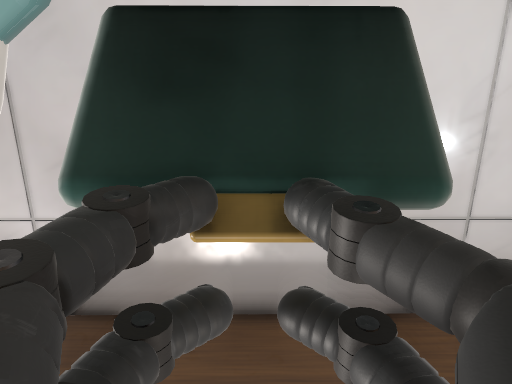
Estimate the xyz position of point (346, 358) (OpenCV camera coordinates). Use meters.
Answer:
(0.025, 0.045, 0.120)

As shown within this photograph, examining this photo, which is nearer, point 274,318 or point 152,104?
point 152,104

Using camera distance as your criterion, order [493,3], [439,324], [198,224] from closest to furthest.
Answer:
[439,324] < [198,224] < [493,3]

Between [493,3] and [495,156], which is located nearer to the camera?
[493,3]

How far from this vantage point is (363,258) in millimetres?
96

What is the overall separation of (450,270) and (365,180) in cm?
6.0

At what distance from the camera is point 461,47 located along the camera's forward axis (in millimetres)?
532

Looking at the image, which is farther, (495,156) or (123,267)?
(495,156)

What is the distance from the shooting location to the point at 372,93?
15.8 cm

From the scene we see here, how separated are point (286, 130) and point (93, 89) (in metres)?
0.071

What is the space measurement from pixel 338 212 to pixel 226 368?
1.662 feet

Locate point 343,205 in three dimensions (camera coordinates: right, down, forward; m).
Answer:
(0.021, 0.003, 0.105)

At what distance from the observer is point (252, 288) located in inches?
25.49

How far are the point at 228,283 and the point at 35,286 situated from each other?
0.582 metres

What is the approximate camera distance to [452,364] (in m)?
0.563

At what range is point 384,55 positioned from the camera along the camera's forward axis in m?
0.168

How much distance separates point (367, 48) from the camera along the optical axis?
170mm

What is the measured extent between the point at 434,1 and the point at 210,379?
1.713ft

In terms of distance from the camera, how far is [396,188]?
139 mm

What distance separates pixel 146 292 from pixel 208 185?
0.565 m

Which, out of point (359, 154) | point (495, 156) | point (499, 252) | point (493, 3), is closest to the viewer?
point (359, 154)

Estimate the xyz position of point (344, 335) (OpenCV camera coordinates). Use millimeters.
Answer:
(24, 39, 119)

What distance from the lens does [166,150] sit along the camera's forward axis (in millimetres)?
145
